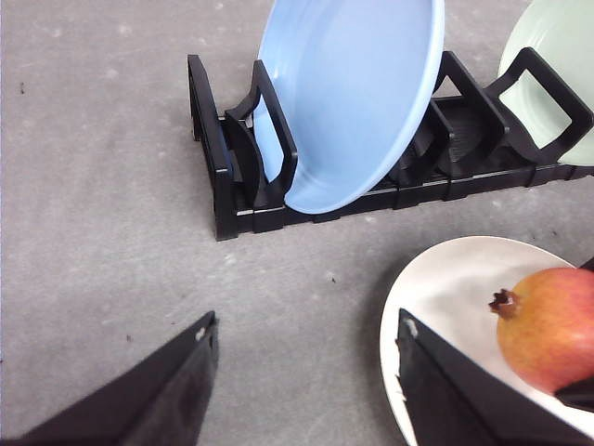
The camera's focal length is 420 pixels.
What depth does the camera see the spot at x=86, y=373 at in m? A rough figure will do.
roughly 0.26 m
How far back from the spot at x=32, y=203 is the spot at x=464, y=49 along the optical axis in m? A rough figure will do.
roughly 0.22 m
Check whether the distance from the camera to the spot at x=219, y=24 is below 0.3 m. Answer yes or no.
no
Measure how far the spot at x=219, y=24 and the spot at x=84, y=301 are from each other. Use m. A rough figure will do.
roughly 0.35 m
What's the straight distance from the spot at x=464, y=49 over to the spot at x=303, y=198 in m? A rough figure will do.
roughly 0.36 m
